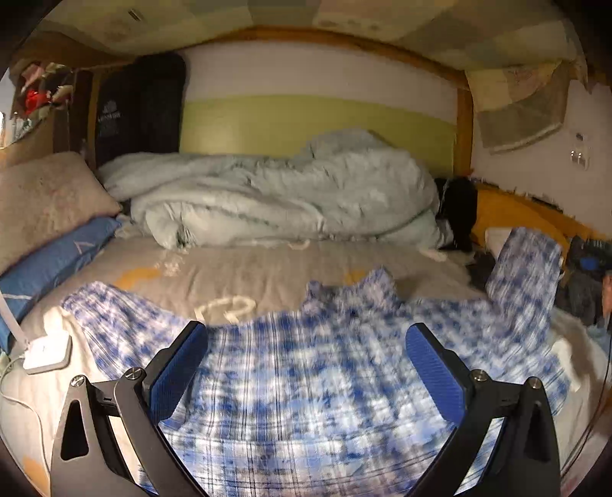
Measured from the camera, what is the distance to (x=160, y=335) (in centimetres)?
33.4

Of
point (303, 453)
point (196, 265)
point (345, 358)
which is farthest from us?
point (196, 265)

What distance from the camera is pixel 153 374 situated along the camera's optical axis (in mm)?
65

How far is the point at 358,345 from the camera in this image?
13.89 inches

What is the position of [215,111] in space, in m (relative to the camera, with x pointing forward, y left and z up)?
(0.867, 0.402, 0.650)

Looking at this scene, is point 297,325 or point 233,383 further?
point 297,325

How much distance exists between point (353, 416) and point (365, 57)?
134.3 cm

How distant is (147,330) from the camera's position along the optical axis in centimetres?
33.7

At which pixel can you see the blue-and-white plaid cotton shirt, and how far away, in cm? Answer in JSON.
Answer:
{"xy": [325, 382], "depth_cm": 28.8}

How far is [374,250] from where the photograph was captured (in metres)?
0.708

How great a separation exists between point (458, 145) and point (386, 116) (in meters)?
0.490

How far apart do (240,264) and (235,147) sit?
0.631 m

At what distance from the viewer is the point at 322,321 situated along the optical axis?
40.2 cm

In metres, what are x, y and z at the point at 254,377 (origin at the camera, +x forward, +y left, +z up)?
(0.291, 0.070, -0.170)

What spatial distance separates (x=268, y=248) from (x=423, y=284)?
44.0 cm

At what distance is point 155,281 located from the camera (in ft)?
1.605

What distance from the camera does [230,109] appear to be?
0.874 m

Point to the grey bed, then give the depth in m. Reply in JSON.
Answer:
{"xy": [267, 268], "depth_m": 0.597}

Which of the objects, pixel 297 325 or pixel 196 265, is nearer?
pixel 297 325
